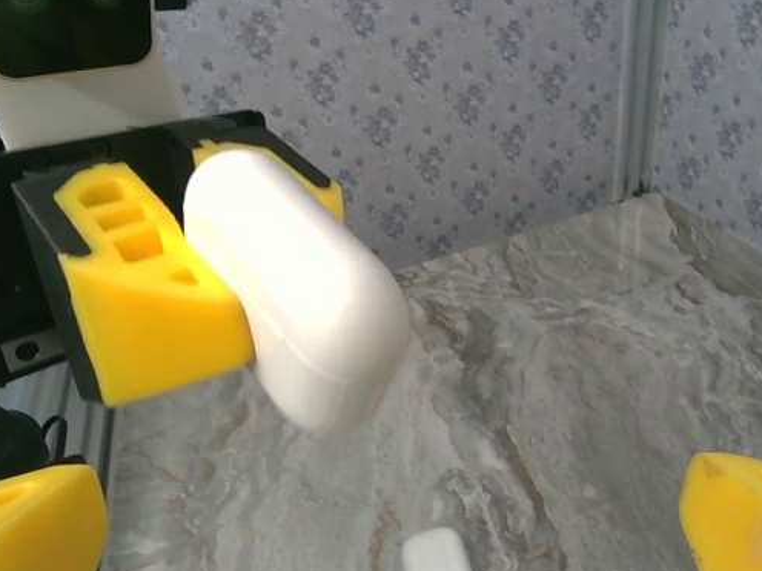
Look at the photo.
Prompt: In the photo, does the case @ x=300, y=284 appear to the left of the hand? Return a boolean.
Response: true

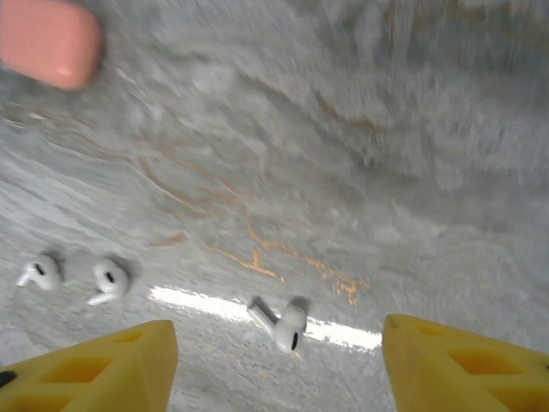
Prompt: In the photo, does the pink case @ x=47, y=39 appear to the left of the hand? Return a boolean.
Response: true

